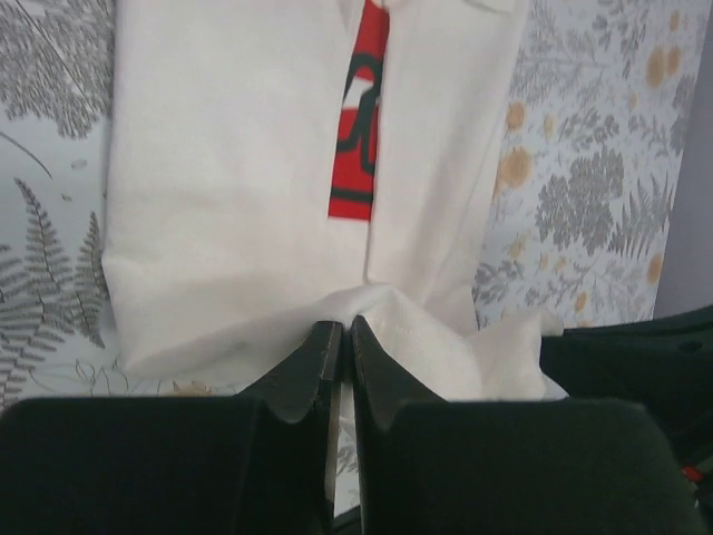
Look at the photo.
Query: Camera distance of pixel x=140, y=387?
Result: 21.1 centimeters
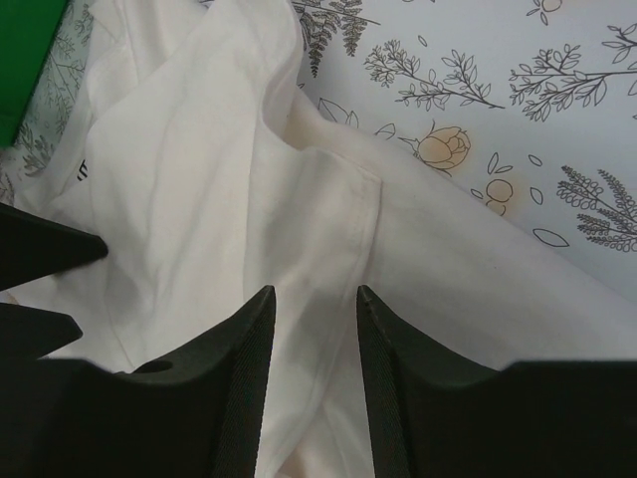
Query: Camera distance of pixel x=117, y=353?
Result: 23.7 centimeters
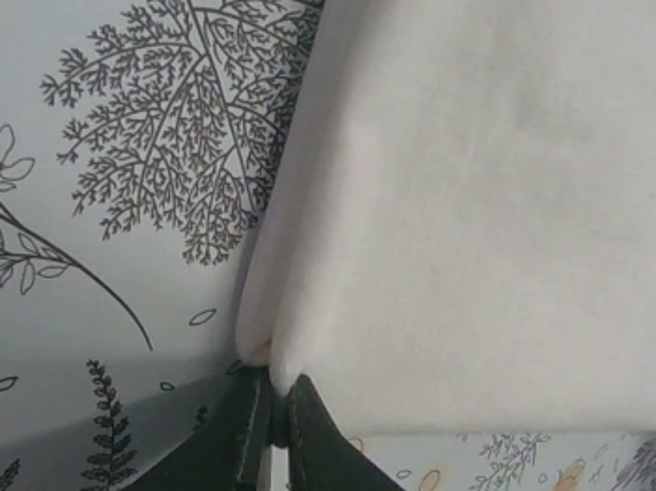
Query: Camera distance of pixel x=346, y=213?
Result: 13.0 centimeters
